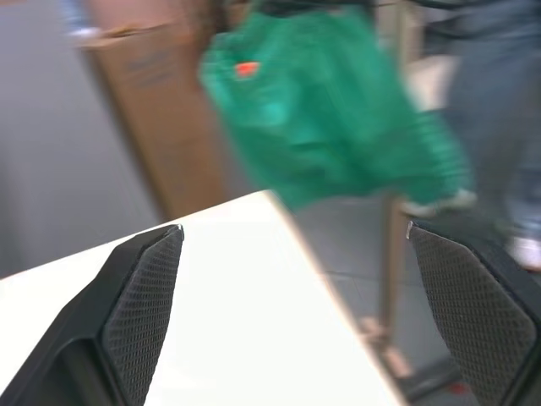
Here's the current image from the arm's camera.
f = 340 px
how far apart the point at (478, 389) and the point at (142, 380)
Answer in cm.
roughly 7.4cm
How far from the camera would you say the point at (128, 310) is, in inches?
Maybe 2.6in.
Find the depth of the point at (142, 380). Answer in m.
0.072m from the camera.
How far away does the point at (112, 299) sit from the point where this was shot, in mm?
Depth: 64mm.
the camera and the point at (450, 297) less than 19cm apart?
Yes.
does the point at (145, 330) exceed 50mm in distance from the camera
Yes.
